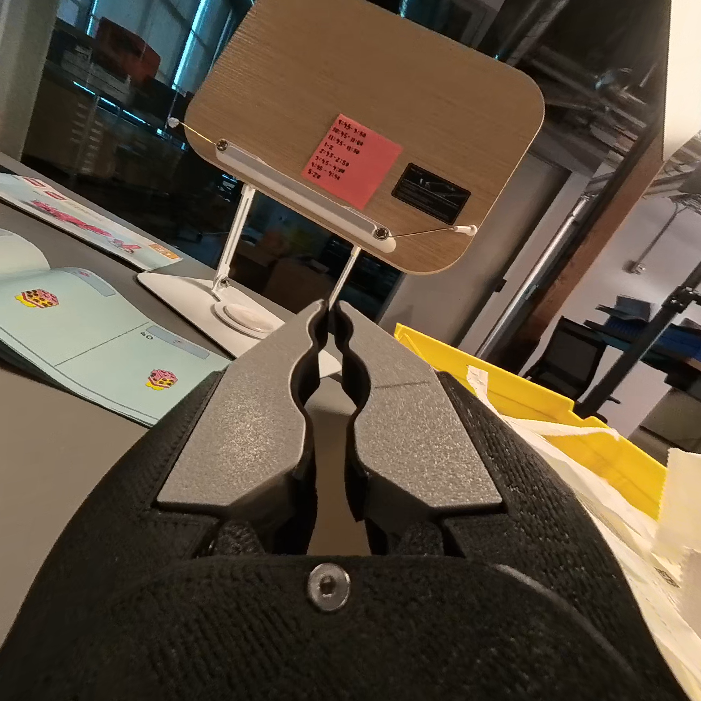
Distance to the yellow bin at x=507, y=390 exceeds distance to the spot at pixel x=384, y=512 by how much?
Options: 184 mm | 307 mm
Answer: 307 mm
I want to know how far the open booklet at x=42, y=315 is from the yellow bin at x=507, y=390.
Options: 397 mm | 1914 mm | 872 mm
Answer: 397 mm
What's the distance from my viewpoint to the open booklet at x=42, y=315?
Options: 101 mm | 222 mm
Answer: 222 mm
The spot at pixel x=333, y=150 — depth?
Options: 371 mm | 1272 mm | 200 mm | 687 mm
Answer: 371 mm
